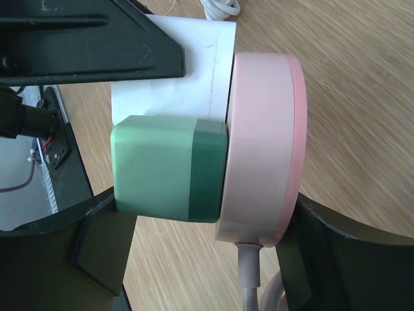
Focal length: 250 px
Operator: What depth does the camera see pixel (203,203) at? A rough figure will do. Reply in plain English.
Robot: The camera sees pixel (203,203) at a depth of 10 centimetres.
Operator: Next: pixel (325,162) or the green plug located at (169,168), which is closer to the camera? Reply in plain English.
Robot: Measured from the camera, the closer of pixel (325,162) and the green plug located at (169,168) is the green plug located at (169,168).
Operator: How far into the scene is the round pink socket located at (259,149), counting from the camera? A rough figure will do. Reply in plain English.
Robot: The round pink socket located at (259,149) is at a depth of 9 centimetres.
